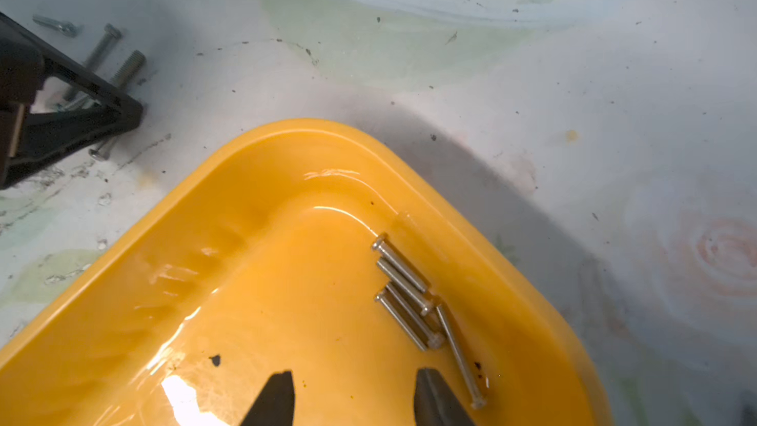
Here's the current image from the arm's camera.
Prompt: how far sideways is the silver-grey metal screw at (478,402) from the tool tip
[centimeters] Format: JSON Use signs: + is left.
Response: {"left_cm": -5.9}

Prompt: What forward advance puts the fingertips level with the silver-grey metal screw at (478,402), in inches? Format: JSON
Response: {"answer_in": 1.5}

